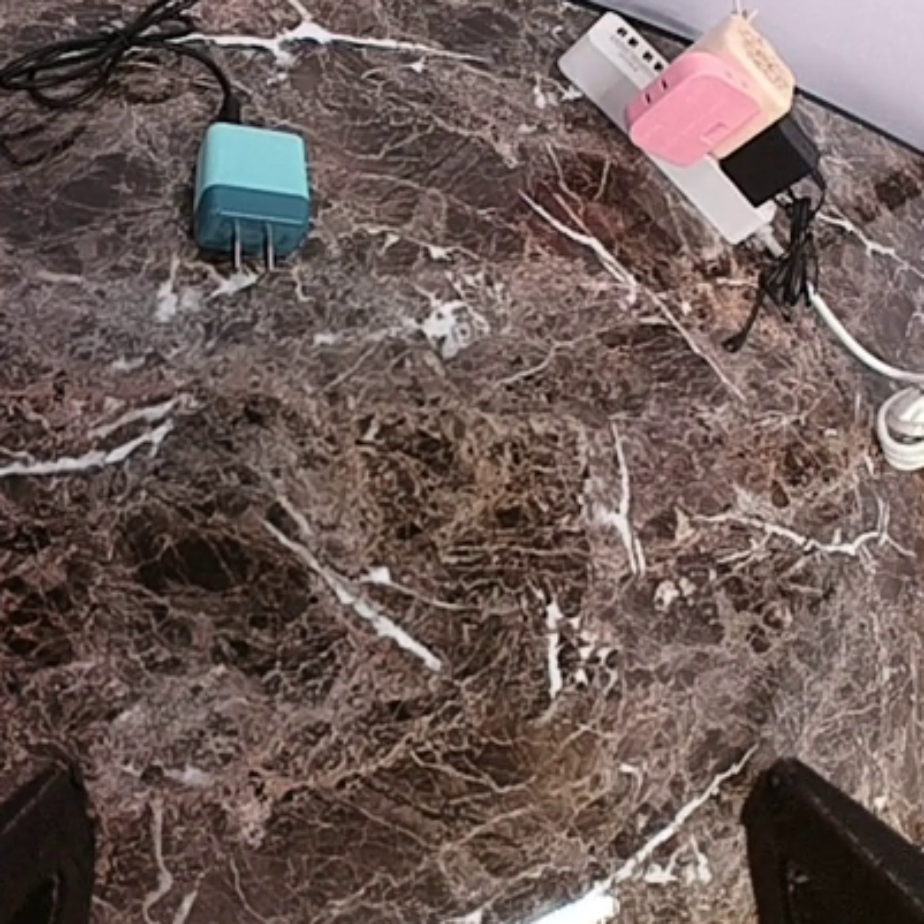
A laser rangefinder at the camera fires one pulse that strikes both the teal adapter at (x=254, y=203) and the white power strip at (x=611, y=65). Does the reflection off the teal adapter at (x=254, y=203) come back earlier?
Yes.
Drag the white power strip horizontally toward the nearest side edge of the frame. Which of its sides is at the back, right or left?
Left.
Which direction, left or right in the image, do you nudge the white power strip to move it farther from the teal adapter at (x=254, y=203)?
Right.
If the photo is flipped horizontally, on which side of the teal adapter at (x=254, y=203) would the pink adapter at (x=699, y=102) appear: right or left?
Left.
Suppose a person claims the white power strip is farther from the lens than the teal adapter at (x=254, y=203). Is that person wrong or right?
Right.
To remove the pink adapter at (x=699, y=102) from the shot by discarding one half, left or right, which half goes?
Right.
